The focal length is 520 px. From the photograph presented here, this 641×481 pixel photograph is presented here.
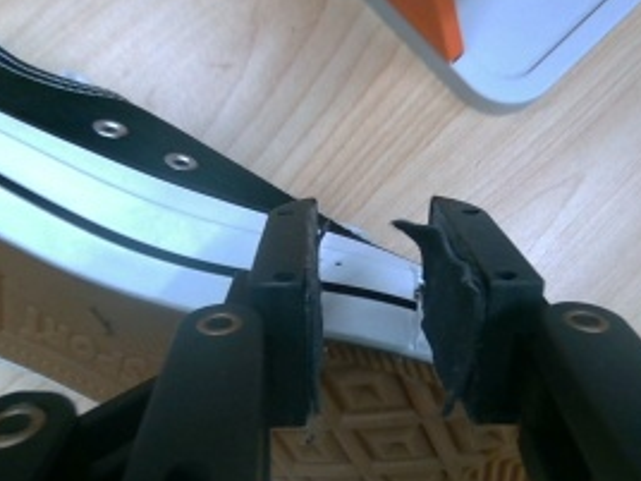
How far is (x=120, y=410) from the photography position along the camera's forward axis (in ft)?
0.232

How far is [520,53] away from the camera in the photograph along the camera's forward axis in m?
0.198

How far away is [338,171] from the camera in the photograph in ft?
0.646

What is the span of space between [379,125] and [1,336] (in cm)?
14.1

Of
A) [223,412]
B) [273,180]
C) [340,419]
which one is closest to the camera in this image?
[223,412]

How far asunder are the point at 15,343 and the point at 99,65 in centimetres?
11.0

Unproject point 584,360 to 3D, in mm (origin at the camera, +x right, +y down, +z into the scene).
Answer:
(35, 16, 67)

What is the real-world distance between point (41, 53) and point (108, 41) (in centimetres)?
2.5

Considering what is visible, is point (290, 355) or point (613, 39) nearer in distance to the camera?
point (290, 355)

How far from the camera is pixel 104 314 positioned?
119 mm

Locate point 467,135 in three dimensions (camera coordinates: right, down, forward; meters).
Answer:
(0.057, -0.040, 0.199)

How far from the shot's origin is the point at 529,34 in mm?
198

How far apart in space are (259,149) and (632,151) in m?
0.145

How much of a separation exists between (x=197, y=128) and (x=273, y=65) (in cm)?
3.7

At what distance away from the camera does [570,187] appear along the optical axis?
0.650 feet

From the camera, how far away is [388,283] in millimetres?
130

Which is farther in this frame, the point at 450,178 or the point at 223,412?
the point at 450,178

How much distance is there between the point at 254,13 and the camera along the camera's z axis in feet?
0.661

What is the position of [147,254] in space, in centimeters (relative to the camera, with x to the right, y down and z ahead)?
(-3.9, 0.3, 11.9)

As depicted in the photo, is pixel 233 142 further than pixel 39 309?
Yes

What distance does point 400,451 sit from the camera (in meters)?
0.123

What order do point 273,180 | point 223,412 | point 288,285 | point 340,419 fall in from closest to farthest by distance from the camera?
1. point 223,412
2. point 288,285
3. point 340,419
4. point 273,180

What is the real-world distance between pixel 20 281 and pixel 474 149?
0.156m
